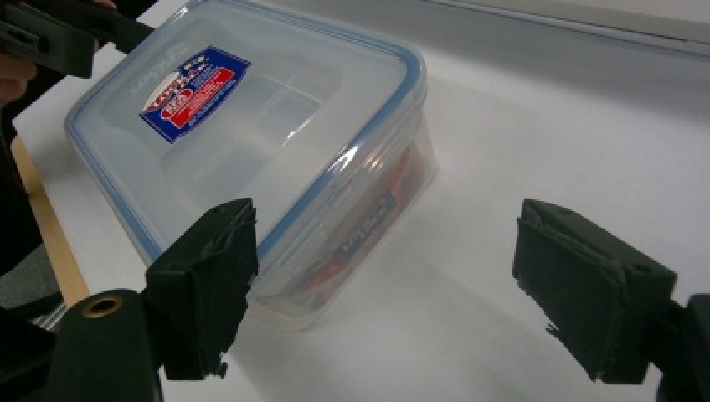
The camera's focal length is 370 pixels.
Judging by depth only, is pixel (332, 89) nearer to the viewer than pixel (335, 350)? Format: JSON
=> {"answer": true}
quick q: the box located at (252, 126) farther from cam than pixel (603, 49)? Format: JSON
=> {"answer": false}
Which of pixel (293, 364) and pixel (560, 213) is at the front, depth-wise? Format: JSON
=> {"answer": "pixel (560, 213)"}
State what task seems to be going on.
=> Handling a plastic container
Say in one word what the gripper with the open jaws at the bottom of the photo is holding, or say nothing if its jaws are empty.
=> Nothing
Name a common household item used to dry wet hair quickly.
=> A hair dryer
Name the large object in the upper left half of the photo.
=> It is a clear plastic food container with a blue-edged lid.
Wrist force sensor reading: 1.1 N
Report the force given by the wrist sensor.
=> The wrist force sensor reads 1.1 N.
